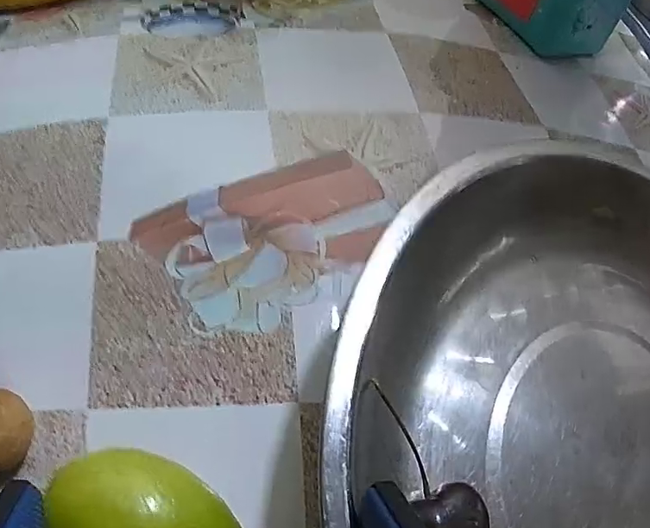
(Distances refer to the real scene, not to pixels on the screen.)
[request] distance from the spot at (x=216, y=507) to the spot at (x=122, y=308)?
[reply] 77 mm
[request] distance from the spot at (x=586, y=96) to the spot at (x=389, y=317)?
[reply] 211 mm
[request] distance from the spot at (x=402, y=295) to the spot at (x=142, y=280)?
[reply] 85 mm
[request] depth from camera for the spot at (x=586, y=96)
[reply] 267 mm
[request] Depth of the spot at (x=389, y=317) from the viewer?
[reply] 150 mm
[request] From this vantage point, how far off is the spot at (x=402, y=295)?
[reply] 156 mm
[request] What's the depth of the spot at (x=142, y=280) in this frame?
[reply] 171 mm
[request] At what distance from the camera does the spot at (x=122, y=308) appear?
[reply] 165 mm
